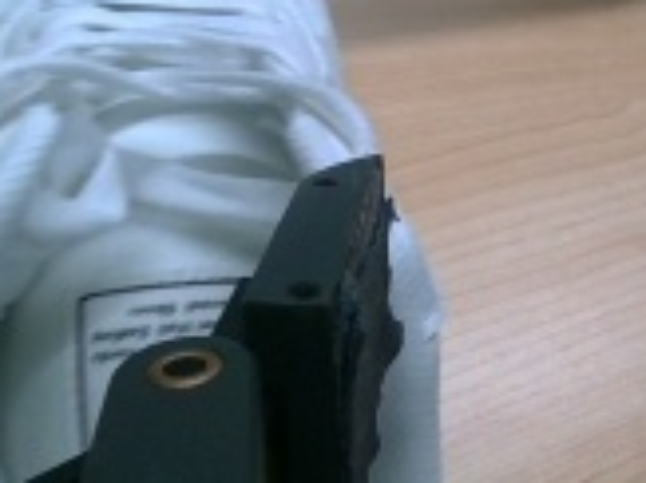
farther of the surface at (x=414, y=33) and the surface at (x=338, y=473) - the surface at (x=414, y=33)
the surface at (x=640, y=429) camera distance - 22.7cm
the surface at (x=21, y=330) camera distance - 14.4cm
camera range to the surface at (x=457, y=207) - 26.0cm
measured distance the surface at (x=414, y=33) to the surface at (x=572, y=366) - 13.2cm
